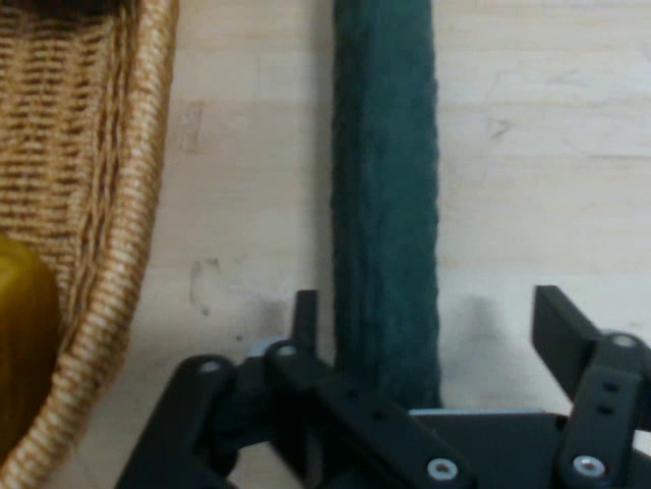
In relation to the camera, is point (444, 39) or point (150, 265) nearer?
point (150, 265)

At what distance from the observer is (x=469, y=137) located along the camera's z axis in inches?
9.65

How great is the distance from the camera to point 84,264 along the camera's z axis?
0.23 m

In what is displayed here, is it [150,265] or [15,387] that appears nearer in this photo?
[15,387]

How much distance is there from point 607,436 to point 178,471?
0.07 metres

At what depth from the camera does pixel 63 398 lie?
145mm

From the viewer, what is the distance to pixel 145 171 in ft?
0.54

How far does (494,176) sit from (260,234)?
0.306 feet

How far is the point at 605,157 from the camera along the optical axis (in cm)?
24.1

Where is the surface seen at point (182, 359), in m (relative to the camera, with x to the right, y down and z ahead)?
(-0.051, 0.041, 0.219)

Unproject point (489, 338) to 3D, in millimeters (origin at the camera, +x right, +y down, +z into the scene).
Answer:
(58, 34, 219)

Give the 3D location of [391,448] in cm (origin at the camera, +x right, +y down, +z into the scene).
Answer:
(1.0, 3.3, 9.9)

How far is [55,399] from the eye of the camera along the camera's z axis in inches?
5.70

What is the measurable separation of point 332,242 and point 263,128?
5.6 cm

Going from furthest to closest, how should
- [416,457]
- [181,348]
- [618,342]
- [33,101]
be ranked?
1. [33,101]
2. [181,348]
3. [618,342]
4. [416,457]

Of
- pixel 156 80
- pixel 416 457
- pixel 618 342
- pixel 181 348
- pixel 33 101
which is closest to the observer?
pixel 416 457

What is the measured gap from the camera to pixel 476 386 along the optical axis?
21.4 cm

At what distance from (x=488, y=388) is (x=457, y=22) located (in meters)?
0.15

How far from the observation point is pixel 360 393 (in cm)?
11.6

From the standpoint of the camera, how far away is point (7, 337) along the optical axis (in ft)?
0.59

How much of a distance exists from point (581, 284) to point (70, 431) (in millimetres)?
174

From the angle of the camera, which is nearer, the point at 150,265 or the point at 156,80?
the point at 156,80

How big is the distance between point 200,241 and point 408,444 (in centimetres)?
15.0
